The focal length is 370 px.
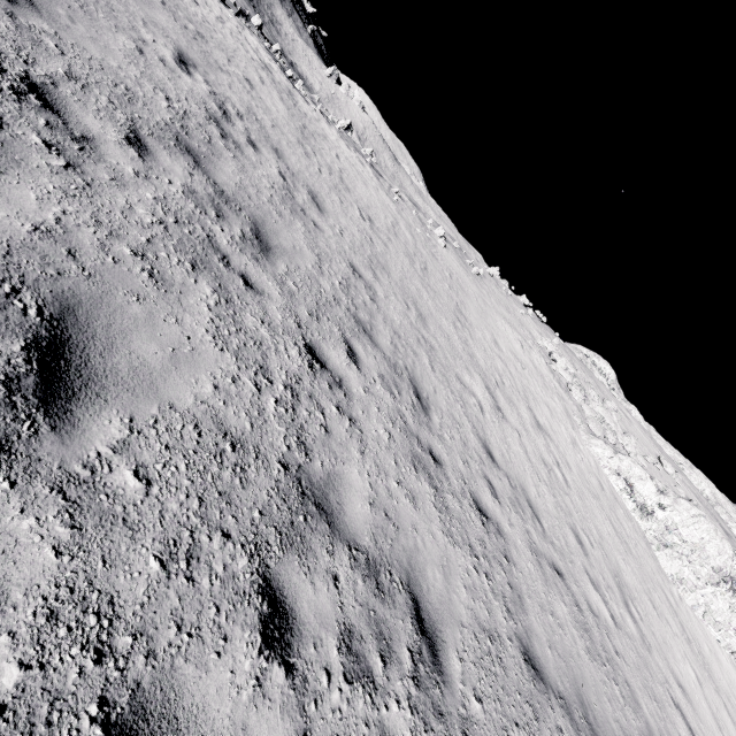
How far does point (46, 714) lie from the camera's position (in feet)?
5.44

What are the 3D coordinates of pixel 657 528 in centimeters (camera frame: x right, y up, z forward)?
(1134, -629, 1443)

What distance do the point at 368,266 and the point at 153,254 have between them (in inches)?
253

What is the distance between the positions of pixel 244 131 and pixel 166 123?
3.06m

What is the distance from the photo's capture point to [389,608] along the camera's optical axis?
3.68m

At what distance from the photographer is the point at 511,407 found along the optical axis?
39.6 feet

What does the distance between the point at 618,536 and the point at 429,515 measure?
11.0 m

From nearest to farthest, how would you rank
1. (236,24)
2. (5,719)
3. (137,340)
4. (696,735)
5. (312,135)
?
(5,719)
(137,340)
(696,735)
(312,135)
(236,24)

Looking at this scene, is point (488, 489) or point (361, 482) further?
point (488, 489)

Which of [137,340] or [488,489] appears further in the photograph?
[488,489]

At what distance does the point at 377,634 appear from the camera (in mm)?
3400

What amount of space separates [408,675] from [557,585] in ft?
17.6

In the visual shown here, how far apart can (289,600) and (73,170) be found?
14.9 feet

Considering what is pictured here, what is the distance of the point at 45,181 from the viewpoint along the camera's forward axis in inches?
132

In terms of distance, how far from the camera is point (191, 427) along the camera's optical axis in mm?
3088

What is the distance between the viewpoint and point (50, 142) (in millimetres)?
3672

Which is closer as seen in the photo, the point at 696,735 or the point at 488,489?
the point at 488,489

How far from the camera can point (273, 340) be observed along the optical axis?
4730mm

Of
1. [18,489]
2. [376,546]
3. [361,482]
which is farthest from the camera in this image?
[361,482]

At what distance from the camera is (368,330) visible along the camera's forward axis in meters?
7.38

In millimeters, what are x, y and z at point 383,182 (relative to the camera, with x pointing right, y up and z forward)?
(831, 9944, 19703)

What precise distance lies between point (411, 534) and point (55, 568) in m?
3.64

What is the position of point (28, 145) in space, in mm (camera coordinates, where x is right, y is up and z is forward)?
(-3169, 2075, 3432)
